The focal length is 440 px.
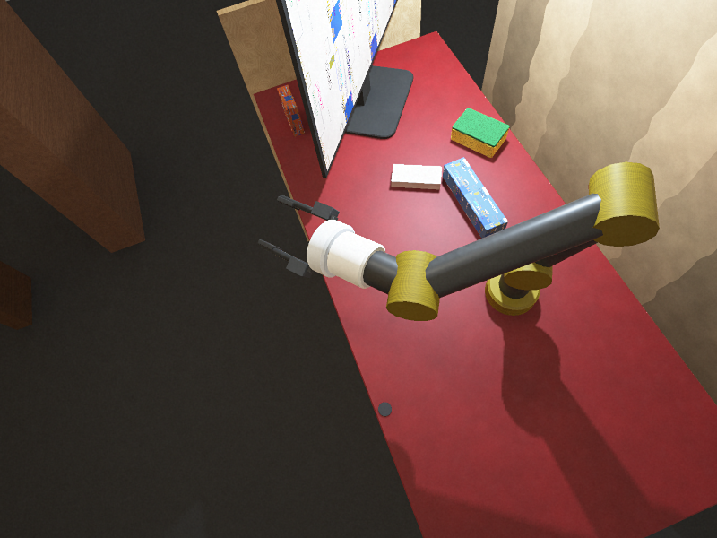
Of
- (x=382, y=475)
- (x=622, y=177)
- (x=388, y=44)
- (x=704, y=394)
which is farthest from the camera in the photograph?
(x=382, y=475)

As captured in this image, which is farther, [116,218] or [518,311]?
[116,218]

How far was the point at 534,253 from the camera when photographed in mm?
532

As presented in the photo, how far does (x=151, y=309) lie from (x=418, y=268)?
65.06 inches

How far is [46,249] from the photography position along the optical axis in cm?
208.6

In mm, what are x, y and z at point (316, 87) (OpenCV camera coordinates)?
(-67, -292, 702)

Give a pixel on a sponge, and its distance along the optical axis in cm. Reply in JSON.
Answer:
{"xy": [479, 132], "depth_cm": 91.7}

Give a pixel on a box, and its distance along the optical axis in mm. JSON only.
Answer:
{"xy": [474, 198], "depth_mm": 845}

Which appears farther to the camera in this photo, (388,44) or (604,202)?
(388,44)

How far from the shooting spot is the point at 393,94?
1031 mm

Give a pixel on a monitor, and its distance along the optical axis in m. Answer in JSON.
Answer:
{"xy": [341, 69], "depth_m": 0.795}

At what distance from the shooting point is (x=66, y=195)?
66.00 inches

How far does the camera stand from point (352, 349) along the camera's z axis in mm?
776

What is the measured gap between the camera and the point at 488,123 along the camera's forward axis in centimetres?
92.6

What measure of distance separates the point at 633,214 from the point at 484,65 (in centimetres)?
217.8

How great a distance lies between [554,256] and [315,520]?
129.8 centimetres

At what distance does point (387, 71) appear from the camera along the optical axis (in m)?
1.067

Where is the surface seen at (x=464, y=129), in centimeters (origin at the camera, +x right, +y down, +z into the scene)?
(22.5, -29.5, 92.4)

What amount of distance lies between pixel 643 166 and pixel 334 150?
1.729 ft

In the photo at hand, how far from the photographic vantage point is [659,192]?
86.9 centimetres
